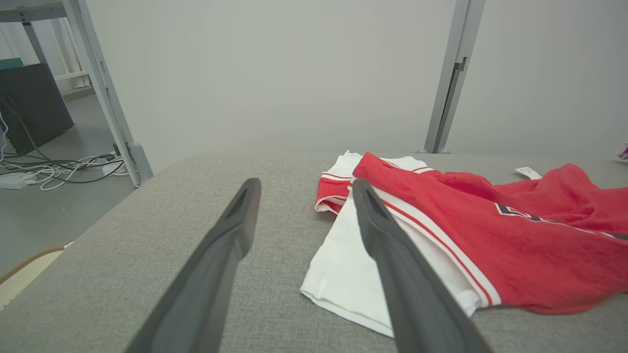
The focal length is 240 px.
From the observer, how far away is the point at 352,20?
1.906 feet

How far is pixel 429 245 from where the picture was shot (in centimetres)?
21.5

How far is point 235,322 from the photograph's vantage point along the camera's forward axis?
18.5 centimetres

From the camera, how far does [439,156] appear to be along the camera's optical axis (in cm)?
42.3

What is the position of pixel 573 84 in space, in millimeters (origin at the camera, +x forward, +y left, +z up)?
(600, -689, 229)

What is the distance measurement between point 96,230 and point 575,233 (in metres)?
0.49

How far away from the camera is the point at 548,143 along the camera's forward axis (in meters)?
0.69

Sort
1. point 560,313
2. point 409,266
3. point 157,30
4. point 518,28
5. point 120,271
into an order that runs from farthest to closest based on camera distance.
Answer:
point 157,30
point 518,28
point 120,271
point 560,313
point 409,266

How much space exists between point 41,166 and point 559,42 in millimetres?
2141

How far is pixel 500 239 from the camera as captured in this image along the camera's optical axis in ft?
0.66

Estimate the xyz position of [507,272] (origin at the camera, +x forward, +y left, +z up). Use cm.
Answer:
(18.8, -15.6, -8.2)

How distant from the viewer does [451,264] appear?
0.667 ft

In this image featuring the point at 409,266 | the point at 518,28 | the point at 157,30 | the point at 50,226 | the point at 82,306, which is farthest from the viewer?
the point at 50,226

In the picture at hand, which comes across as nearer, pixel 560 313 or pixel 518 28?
pixel 560 313

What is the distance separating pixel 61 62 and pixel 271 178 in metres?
3.61

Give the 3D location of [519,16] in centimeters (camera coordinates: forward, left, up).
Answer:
(54.3, -48.8, 36.7)

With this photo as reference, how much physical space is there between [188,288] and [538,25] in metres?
0.84

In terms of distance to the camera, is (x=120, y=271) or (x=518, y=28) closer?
(x=120, y=271)

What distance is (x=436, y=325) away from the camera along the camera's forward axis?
5.2 cm

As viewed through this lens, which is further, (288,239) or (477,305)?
(288,239)

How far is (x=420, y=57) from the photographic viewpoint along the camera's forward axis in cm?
60.5

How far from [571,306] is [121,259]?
0.40 meters

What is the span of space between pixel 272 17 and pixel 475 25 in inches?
19.47
